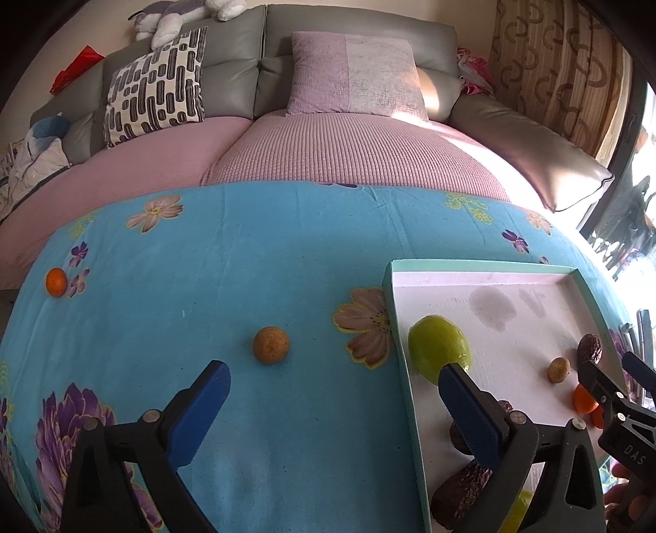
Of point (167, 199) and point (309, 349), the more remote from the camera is point (167, 199).
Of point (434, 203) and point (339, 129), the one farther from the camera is point (339, 129).
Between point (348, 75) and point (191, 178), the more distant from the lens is point (348, 75).
